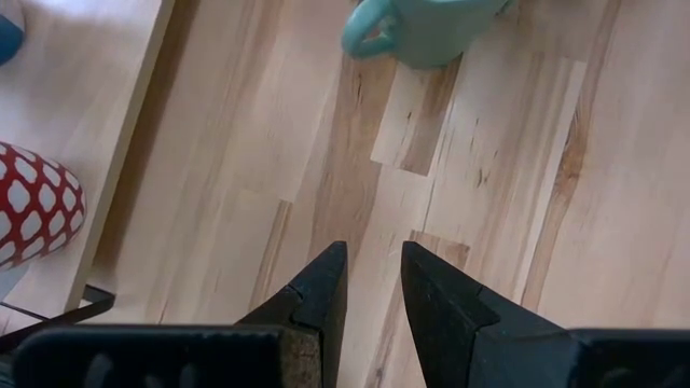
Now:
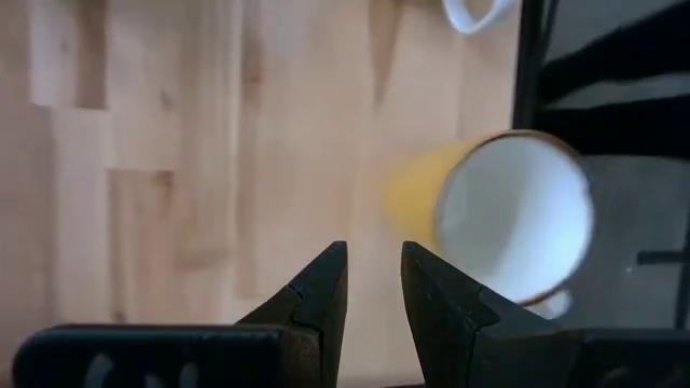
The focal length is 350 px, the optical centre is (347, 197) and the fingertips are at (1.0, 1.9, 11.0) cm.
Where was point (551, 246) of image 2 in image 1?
out of view
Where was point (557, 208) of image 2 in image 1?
out of view
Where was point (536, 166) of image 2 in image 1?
out of view
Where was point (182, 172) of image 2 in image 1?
[477, 249]
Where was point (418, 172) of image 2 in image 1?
out of view
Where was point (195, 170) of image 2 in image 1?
[490, 250]
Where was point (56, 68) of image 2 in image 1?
[400, 129]
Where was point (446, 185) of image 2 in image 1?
out of view
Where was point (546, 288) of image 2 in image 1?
out of view
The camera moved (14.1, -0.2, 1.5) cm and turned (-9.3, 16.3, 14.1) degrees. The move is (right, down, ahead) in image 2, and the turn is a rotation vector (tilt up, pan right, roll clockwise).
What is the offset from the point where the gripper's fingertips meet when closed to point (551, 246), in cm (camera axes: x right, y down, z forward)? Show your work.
In image 1: out of view, so can't triangulate
Depth ≈ 18.9 cm
Right of the camera = (x − centre x) × depth ÷ focal length = (551 − 347) × 18.9 ÷ 350 = 11.0 cm
Down from the camera = (y − centre y) × depth ÷ focal length = (246 − 197) × 18.9 ÷ 350 = 2.6 cm
From the fingertips = (right, down, depth) − fingertips = (11.0, 2.6, 18.9) − (1.0, 1.9, 11.0) = (10.0, 0.7, 7.9) cm
If I closed now, would that point be between the fingertips? no
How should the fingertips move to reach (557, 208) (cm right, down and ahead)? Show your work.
In image 1: out of view, so can't triangulate
Depth ≈ 18.7 cm
Right of the camera ≈ 11.4 cm
Down from the camera ≈ 0.6 cm
From the fingertips = (right, down, depth) − fingertips = (11.4, 0.6, 18.7) − (1.0, 1.9, 11.0) = (10.4, -1.3, 7.7) cm
If I closed now, would that point be between the fingertips? no
